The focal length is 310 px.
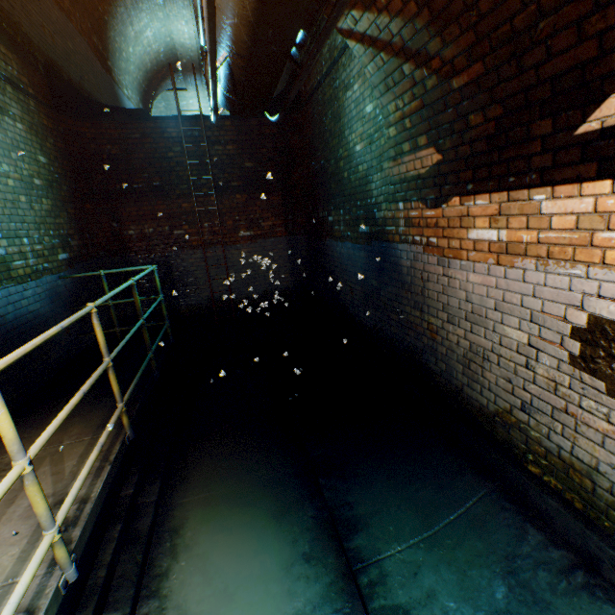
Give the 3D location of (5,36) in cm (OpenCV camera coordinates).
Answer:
(-430, -385, 437)

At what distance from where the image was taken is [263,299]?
7.86m

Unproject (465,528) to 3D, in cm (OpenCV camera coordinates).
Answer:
(126, 176, 245)

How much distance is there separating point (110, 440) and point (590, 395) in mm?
3694

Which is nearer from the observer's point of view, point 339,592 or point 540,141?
point 540,141

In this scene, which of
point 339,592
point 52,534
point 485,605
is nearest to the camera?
point 52,534

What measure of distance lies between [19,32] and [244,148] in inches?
149

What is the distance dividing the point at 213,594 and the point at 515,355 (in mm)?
3012

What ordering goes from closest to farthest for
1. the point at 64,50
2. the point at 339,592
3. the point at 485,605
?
1. the point at 485,605
2. the point at 339,592
3. the point at 64,50

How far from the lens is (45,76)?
5.35 metres

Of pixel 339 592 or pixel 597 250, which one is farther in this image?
pixel 339 592

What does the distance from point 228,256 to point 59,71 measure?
4638 mm

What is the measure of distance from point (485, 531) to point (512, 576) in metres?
0.29

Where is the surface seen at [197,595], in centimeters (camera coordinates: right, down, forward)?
(-87, 227, 243)

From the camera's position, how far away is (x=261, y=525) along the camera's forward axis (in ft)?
9.63

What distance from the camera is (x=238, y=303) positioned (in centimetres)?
772

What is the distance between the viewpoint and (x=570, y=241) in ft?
6.04

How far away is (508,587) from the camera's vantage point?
6.75 feet

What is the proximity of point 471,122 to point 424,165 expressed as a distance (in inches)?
25.7

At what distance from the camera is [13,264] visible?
3.81 m

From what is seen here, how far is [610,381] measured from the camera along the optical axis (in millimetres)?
1720

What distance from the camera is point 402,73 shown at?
2.55 metres

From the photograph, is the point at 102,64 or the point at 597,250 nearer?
the point at 597,250
